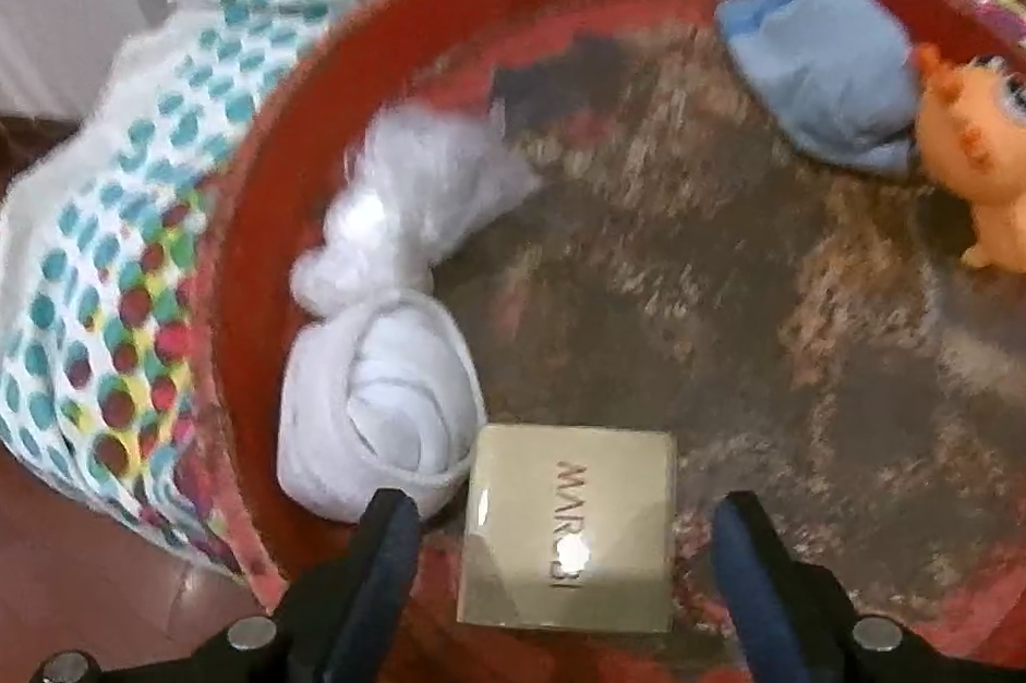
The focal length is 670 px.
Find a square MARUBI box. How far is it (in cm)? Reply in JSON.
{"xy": [570, 529], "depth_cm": 13.3}
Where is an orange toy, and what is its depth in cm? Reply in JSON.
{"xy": [1003, 175], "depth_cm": 16.5}
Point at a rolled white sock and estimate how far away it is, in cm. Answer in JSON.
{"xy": [378, 421], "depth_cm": 14.1}
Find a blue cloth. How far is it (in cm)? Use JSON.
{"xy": [827, 78], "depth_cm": 20.6}
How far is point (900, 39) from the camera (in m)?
0.20
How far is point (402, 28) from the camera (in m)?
0.23
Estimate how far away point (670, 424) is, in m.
0.19
